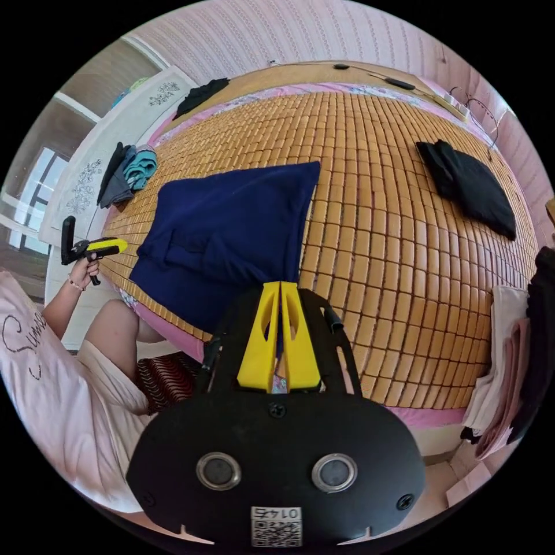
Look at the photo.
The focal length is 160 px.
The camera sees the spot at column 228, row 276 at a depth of 25.1 cm.
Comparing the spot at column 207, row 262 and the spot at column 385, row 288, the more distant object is the spot at column 207, row 262.
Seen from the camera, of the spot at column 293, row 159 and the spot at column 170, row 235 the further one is the spot at column 170, row 235.
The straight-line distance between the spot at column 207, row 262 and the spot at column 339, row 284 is 22.0 cm.
